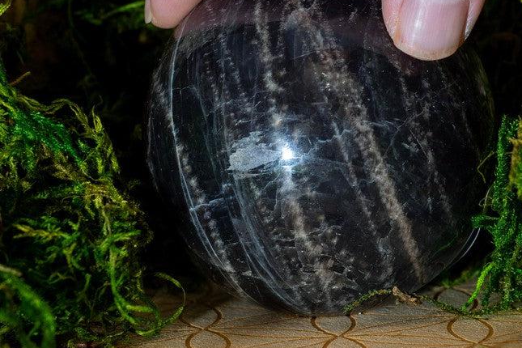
### Find the distance between the polished black sphere located at [316, 140] and the camera. Answer in a sentence.
Its depth is about 25.6 cm.

### Which lies at the greater depth: the spot at [341, 109] or the spot at [515, 53]? Tell me briefly.
The spot at [515, 53], by depth.

### How much distance separates the camera from the spot at [467, 91]? Tell me briefly.
27.1 cm from the camera.

